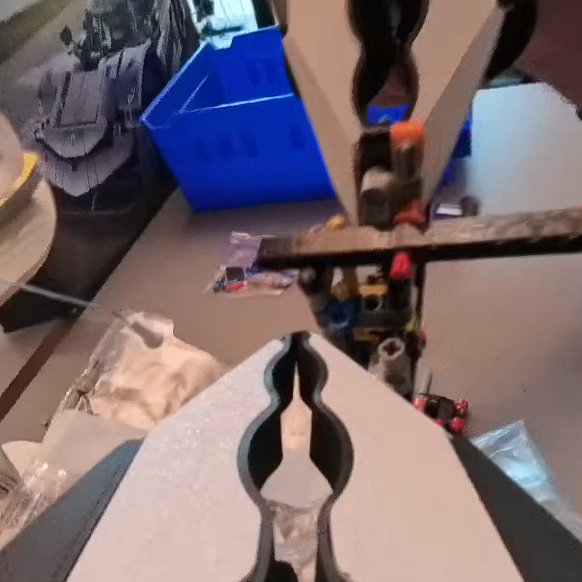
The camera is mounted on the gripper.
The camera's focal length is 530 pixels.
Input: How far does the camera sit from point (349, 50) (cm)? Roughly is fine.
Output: 17
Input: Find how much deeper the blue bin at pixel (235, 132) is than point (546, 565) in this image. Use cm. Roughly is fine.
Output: 45
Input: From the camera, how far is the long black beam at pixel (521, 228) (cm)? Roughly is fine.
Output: 13
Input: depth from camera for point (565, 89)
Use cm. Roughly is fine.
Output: 29
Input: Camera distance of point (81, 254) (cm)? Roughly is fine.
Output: 50
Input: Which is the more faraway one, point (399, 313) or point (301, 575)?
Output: point (301, 575)
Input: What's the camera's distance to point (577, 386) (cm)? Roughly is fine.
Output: 31
